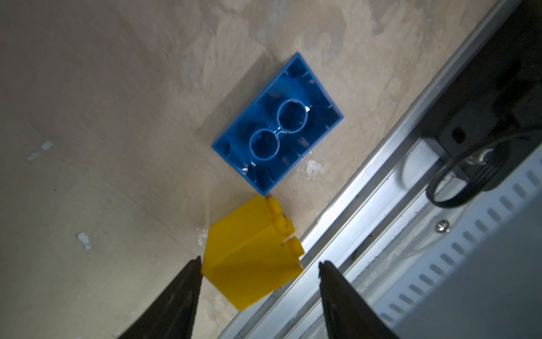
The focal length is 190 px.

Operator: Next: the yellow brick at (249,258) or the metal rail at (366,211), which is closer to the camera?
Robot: The closer one is the yellow brick.
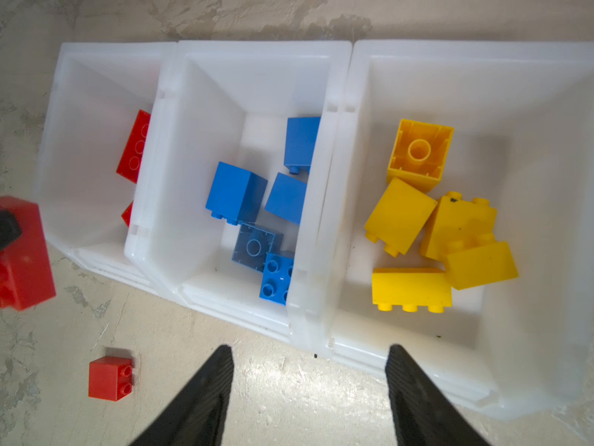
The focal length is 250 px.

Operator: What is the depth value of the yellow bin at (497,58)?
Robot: 11.1 cm or so.
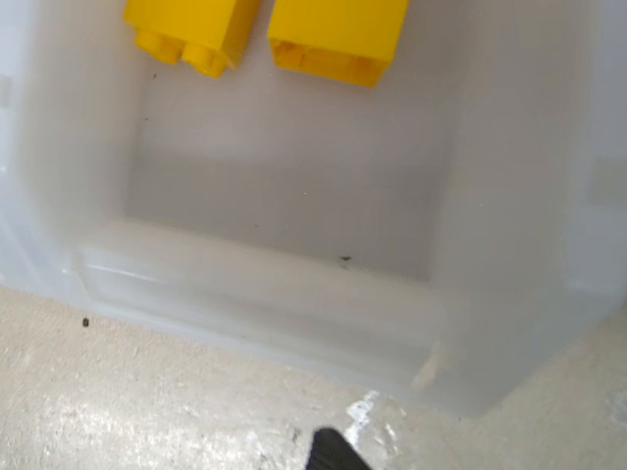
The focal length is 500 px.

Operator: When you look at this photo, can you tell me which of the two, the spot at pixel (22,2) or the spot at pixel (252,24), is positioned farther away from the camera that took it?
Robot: I think the spot at pixel (252,24).
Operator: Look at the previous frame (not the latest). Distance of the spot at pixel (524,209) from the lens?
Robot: Somewhere near 14.2 cm.
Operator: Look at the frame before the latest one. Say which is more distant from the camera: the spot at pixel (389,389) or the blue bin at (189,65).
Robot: Farther: the blue bin at (189,65)
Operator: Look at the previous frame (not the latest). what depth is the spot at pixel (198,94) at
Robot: Its depth is about 18.6 cm.
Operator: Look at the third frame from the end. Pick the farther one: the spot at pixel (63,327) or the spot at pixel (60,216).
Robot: The farther one is the spot at pixel (63,327).
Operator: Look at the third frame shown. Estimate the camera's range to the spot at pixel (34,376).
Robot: 18.5 cm, roughly.
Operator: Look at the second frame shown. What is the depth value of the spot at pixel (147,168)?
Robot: Close to 17.7 cm.
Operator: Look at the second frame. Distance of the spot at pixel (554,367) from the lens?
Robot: The spot at pixel (554,367) sits about 10.1 cm away.
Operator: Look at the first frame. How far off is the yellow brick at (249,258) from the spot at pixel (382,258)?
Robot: Straight line: 10.7 cm.
